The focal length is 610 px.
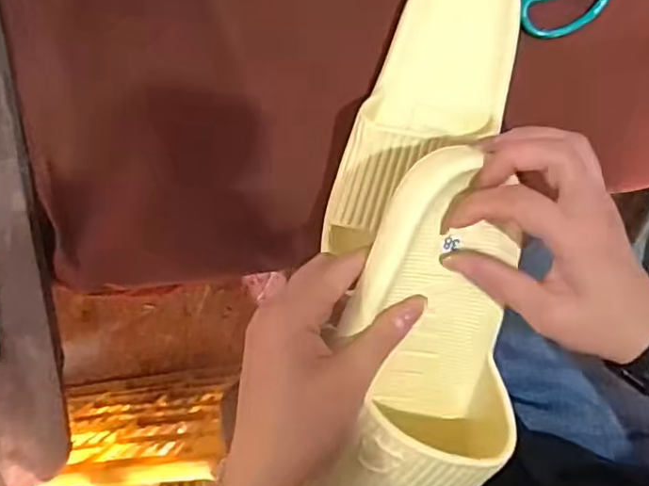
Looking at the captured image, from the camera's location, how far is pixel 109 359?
1.116 metres

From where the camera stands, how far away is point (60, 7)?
1.544ft

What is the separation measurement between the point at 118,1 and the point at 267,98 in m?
0.142

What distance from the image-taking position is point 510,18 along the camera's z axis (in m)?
0.429

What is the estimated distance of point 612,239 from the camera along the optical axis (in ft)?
1.044

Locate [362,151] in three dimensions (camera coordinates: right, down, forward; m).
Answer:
(0.026, -0.064, 0.412)

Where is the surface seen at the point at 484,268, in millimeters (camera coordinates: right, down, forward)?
(85, 13, 325)

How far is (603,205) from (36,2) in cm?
44.6

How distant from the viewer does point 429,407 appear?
364 mm

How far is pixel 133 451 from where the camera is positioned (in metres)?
0.716

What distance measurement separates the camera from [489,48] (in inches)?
16.92

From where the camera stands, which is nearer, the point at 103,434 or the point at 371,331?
the point at 371,331

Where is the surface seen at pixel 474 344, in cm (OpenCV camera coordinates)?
(8.6, 5.7, 35.7)

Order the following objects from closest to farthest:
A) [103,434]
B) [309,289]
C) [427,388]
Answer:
[309,289] < [427,388] < [103,434]

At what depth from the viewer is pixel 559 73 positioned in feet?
1.477

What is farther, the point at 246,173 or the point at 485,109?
the point at 246,173

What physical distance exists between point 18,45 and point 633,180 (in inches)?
19.68

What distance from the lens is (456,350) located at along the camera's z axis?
358 millimetres

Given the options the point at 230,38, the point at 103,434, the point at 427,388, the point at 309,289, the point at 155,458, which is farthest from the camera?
the point at 103,434

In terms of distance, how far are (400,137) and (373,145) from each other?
2.0cm

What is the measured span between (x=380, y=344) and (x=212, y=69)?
27.1cm

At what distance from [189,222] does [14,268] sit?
149 mm

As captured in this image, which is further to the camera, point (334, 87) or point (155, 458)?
point (155, 458)
